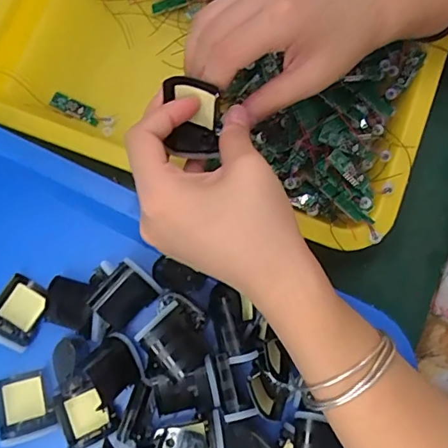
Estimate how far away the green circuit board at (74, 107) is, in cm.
38.3
